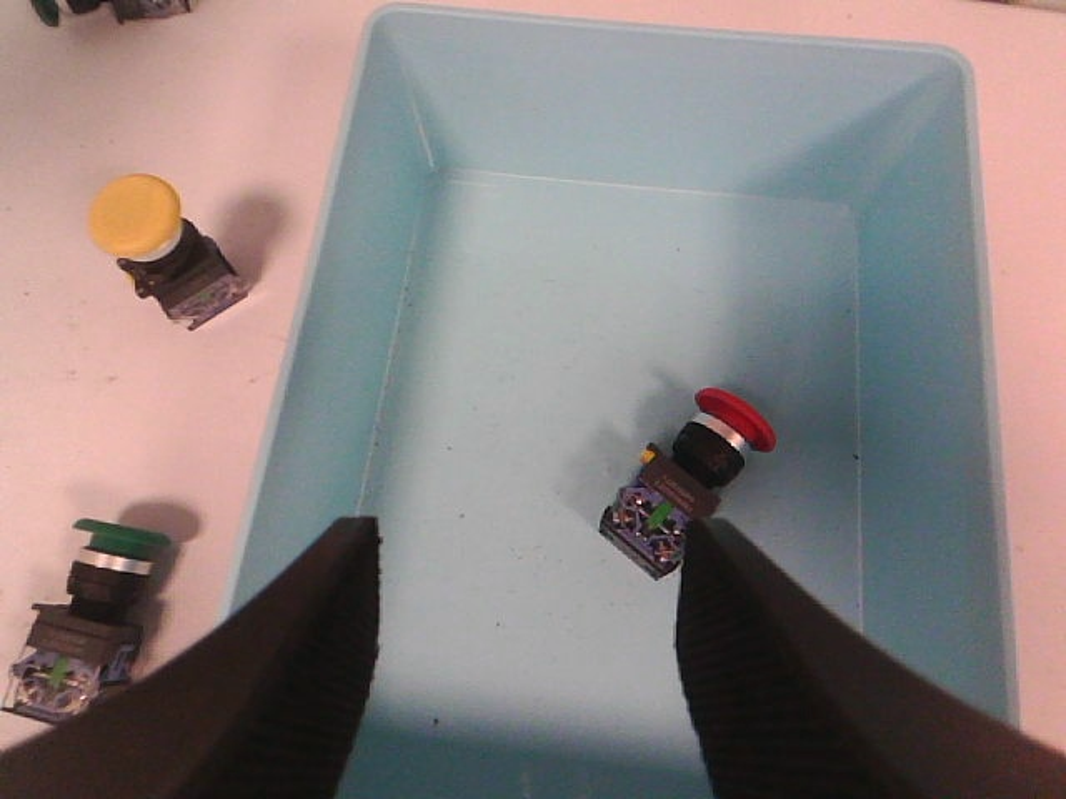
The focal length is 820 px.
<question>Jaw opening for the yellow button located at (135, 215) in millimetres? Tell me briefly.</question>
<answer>The yellow button located at (135, 215): about 36 mm.</answer>
